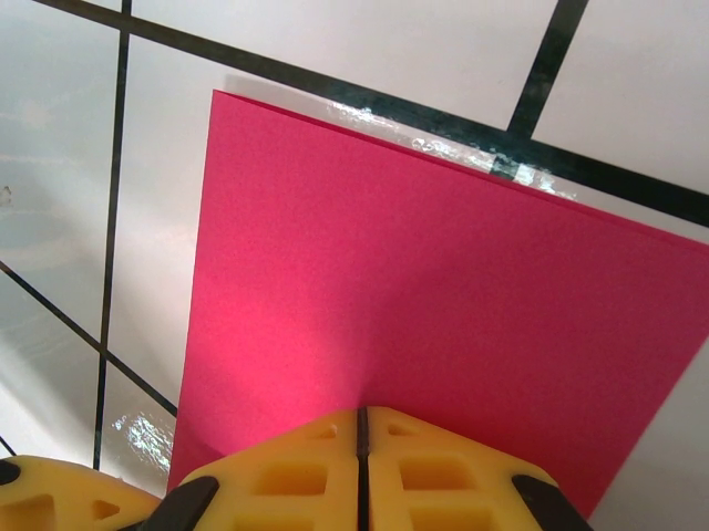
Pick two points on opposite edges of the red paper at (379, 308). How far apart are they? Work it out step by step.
Real size ≈ 10.3 cm
Edge pixels: (194, 288), (701, 344)
Size in pixels = √((701 − 194)² + (344 − 288)²) = 510 px
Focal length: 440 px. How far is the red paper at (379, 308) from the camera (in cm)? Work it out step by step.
Distance from the camera = focal length × real size / size in pixels = 440 × 10.3 / 510 = 8.9 cm
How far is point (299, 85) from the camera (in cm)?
8.5
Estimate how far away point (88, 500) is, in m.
0.10
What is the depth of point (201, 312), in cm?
11.3
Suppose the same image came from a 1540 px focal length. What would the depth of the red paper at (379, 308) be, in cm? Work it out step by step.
Distance from the camera = focal length × real size / size in pixels = 1540 × 10.3 / 510 = 31.1 cm
